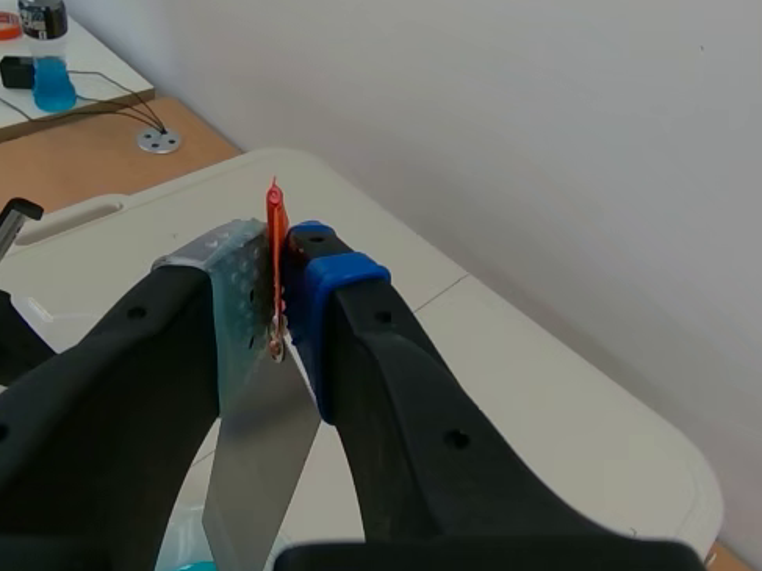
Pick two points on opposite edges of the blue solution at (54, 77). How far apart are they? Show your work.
True size ≈ 9.5 cm
Opposite edges: (54, 57), (54, 111)
Size in the image = 111 - 57 = 54 px
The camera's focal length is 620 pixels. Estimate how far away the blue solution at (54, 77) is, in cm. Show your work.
Depth = focal length * true size / size in the image = 620 * 9.5 / 54 = 109.1 cm
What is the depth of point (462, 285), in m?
0.583
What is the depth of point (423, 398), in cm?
7.2
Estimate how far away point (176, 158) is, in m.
1.018
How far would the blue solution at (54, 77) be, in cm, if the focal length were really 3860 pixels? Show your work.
Depth = focal length * true size / size in the image = 3860 * 9.5 / 54 = 679.1 cm
